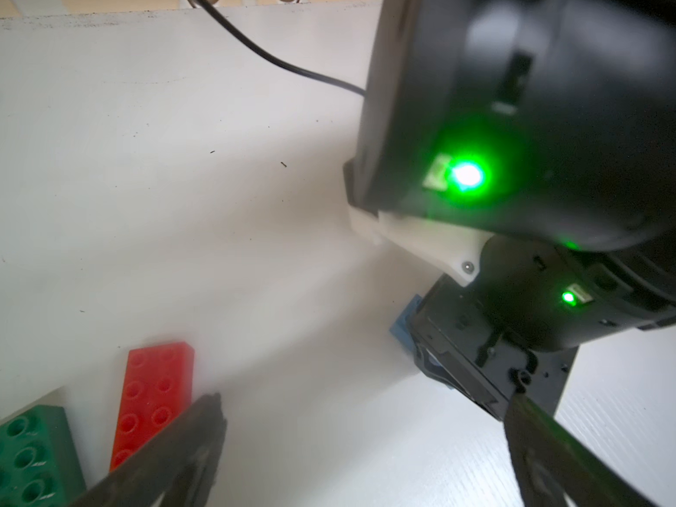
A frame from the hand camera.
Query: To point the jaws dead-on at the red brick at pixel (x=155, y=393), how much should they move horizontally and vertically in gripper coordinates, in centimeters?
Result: Left by 12.4 centimetres and down by 6.2 centimetres.
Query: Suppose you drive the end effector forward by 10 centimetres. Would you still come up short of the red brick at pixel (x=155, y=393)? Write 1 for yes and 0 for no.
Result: 0
